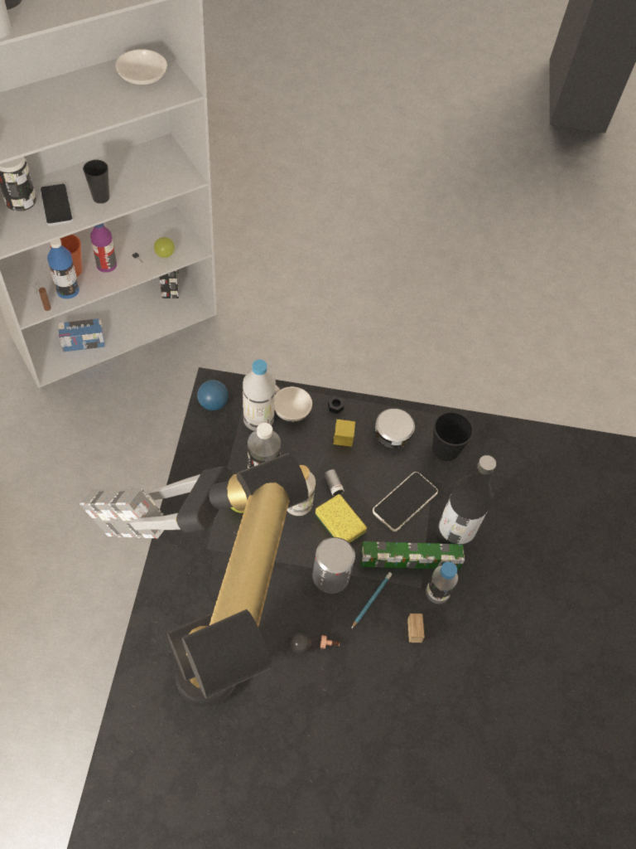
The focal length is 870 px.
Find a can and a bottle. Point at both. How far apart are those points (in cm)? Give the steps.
Can: at (333, 565), depth ≈ 161.8 cm
Bottle: at (467, 506), depth ≈ 161.2 cm
Gap across the image ≈ 27.3 cm
Depth gap = 161.8 - 161.2 = 0.6 cm
Straight-line distance = sqrt(gap across the image^2 + depth gap^2) = sqrt(27.3^2 + 0.6^2) = 27.3 cm
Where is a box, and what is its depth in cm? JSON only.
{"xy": [121, 511], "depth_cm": 158.5}
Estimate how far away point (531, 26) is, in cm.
407.8
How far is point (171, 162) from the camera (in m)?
2.551
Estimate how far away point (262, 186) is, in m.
3.376
